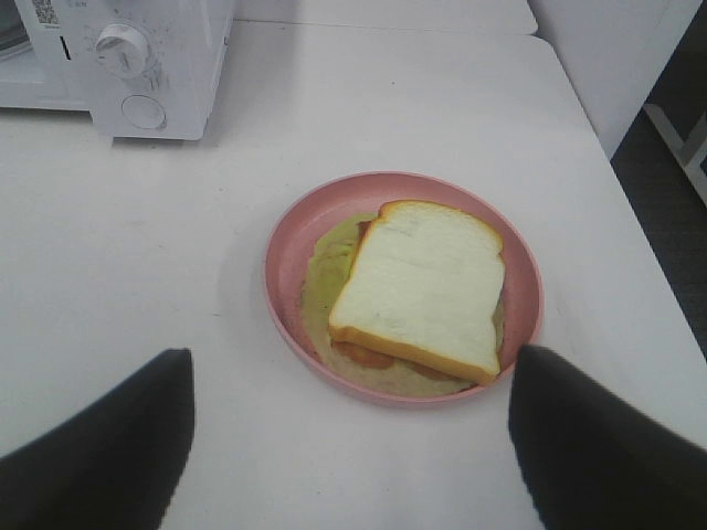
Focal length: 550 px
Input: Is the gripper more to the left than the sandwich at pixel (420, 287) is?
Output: Yes.
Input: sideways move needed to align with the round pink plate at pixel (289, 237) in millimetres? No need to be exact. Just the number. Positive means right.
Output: -44
